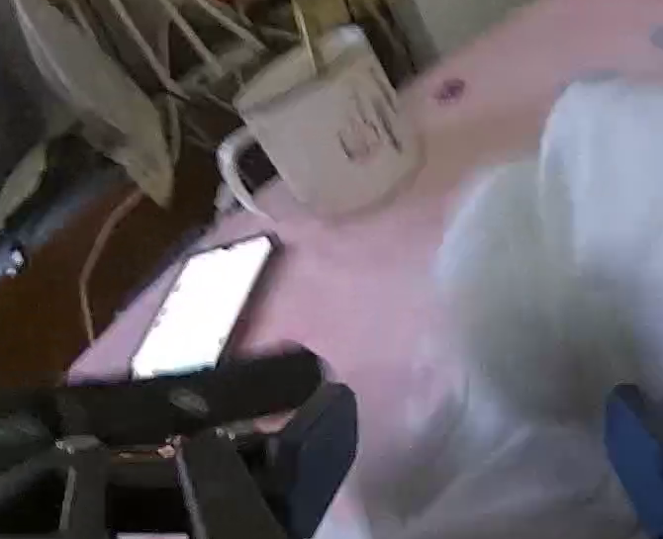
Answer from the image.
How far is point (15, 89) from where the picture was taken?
78 cm
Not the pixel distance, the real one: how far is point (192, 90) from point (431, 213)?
39 cm
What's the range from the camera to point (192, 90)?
70 cm
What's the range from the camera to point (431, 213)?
39 cm
